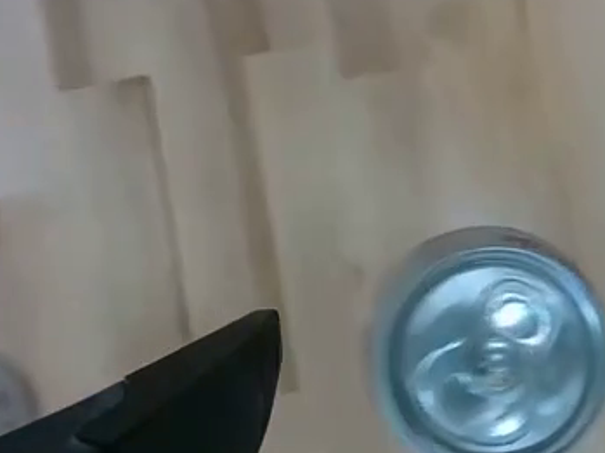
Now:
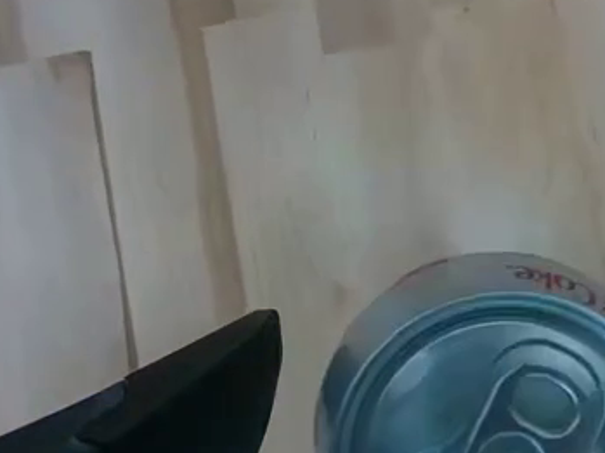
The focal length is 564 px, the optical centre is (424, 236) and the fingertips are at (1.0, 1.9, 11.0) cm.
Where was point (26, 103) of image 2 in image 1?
[95, 119]
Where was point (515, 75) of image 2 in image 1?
[497, 96]
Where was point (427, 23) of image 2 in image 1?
[426, 53]
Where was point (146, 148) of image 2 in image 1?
[196, 155]
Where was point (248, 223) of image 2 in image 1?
[282, 217]
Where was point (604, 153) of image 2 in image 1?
[568, 157]
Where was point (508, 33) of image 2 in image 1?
[492, 62]
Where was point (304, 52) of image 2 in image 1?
[327, 78]
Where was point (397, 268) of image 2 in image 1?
[404, 251]
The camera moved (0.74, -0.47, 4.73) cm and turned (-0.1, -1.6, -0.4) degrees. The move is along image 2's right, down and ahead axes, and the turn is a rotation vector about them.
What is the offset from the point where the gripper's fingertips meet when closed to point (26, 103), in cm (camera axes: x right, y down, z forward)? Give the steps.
Same point in image 1: (95, 119)
Lens distortion: small
With the camera's turn undone = (95, 119) rotated by (0.1, 1.6, 0.4) degrees = (116, 118)
Parallax in x = 116 - 26 = 90 px
Pixels from centre = 116 - 424 = -308 px
Depth = (focal length * move right - pixels from centre * move ahead) / parallax = (564 * 0.74 - (-308) * 4.73) / 90 = (417.36 - (-1456.84)) / 90 = 1874.2 / 90 = 20.8 cm
Right of the camera ≈ -14.8 cm
Down from the camera ≈ -5.0 cm
Offset = (right, down, depth) - fingertips = (-14.8, -5.0, 20.8) - (1.0, 1.9, 11.0) = (-15.8, -6.9, 9.8) cm
Between the fingers? no
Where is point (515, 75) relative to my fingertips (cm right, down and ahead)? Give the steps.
Same point in image 1: (497, 96)
Lens distortion: small
With the camera's turn undone = (497, 96) rotated by (0.1, 1.6, 0.4) degrees = (514, 95)
Parallax in y = 95 - 75 = 20 px
Pixels from centre = 95 - 236 = -141 px
Depth = (focal length * move down - pixels from centre * move ahead) / parallax = (564 * (-0.47) - (-141) * 4.73) / 20 = (-265.08 - (-666.93)) / 20 = 401.85 / 20 = 20.1 cm
Right of the camera = (x - centre x) * depth / focal length = (515 - 424) * 20.1 / 564 = 3.2 cm
Down from the camera = (y - centre y) * depth / focal length = (75 - 236) * 20.1 / 564 = -5.7 cm
Offset = (right, down, depth) - fingertips = (3.2, -5.7, 20.1) - (1.0, 1.9, 11.0) = (2.2, -7.6, 9.1) cm
Between the fingers? no
